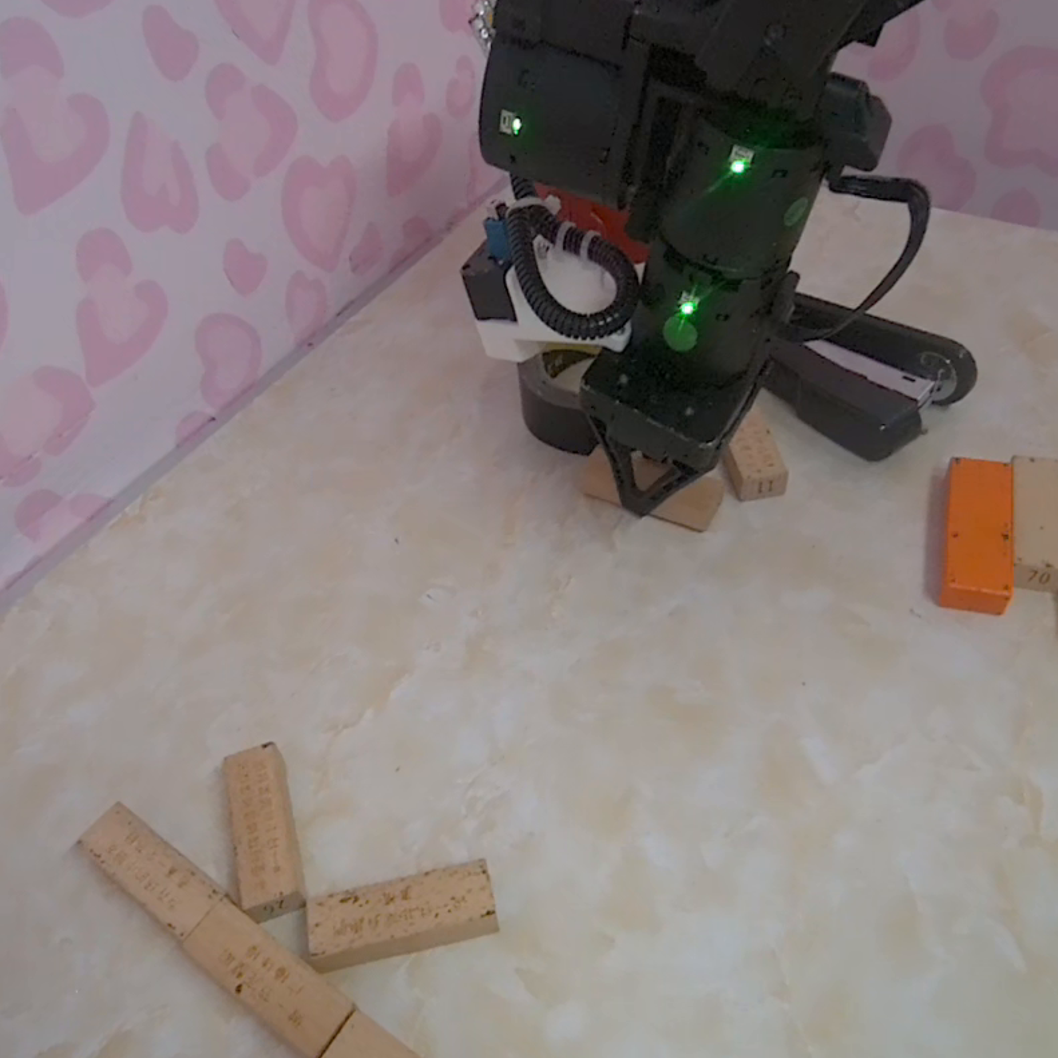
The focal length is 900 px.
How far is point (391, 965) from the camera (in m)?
0.360
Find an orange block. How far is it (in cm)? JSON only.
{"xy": [983, 483], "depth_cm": 45.1}
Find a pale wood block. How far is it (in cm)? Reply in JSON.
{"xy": [439, 907], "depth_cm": 35.7}
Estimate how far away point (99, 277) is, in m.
0.524
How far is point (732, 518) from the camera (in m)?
0.480
